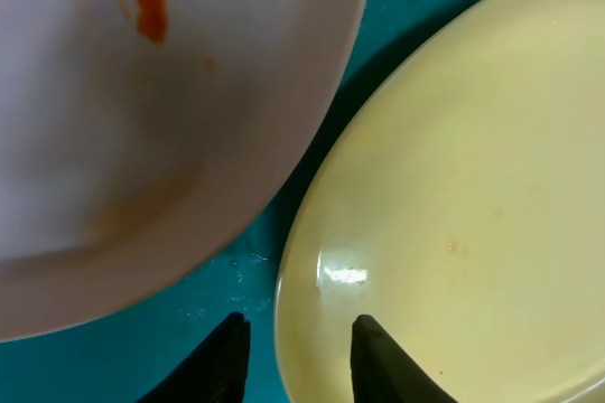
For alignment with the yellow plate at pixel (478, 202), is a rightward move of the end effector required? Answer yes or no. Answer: yes
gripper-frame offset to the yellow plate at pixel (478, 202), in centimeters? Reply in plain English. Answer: The TCP reaches the yellow plate at pixel (478, 202) after a tool-frame translation of 5.5 centimeters right, 2.4 centimeters up and 2.9 centimeters forward.
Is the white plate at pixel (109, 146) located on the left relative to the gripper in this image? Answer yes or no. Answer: yes
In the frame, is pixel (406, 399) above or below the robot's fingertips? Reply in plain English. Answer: Pixel (406, 399) appears below the robot's fingertips in the frame.
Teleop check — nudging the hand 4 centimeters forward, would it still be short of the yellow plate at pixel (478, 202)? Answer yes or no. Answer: no
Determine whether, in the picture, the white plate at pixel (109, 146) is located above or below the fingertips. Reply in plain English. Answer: The white plate at pixel (109, 146) appears above the fingertips in the picture.
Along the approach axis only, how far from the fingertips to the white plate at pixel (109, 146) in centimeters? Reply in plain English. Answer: Depth-wise, along the approach, the white plate at pixel (109, 146) lies in front of the fingers by 2.2 centimeters.
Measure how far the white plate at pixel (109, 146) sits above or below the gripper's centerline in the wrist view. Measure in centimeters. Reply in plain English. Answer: In the end effector frame, the vertical misalignment between the approach axis and the white plate at pixel (109, 146) is 4.3 centimeters up.
